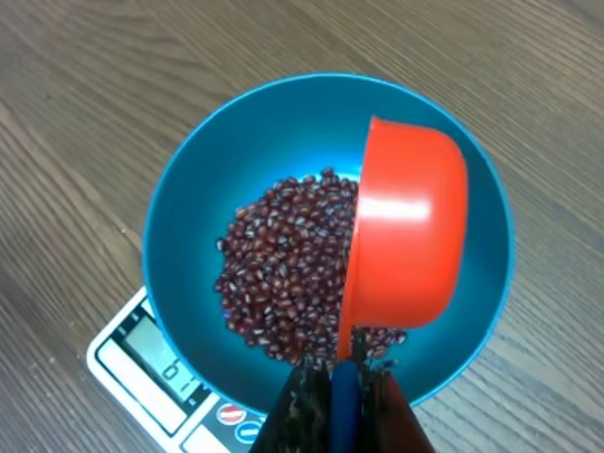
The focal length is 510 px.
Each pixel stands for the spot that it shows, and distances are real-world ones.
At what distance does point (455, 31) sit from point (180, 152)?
0.26 meters

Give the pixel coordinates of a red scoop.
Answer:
(406, 230)

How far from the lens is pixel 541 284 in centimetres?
31.2

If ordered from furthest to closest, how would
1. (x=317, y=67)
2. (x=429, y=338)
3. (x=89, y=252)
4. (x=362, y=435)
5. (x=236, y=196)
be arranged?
(x=317, y=67), (x=89, y=252), (x=236, y=196), (x=429, y=338), (x=362, y=435)

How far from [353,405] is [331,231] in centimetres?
21.1

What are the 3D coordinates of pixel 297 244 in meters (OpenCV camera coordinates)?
(-0.002, 0.010, 0.287)

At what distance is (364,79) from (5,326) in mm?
265

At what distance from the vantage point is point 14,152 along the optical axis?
0.37 metres

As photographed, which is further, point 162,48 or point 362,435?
point 162,48

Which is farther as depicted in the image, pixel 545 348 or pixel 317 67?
pixel 317 67

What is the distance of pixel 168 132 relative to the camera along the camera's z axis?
371 mm

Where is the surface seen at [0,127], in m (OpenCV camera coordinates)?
(-0.214, -0.071, 0.382)

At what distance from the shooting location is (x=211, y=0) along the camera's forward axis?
0.41 metres

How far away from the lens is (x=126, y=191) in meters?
0.36

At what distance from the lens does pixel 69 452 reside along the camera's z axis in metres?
0.30

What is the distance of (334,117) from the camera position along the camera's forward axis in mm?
280

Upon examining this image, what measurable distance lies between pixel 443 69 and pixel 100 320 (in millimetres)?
297

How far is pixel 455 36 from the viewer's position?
38.4cm
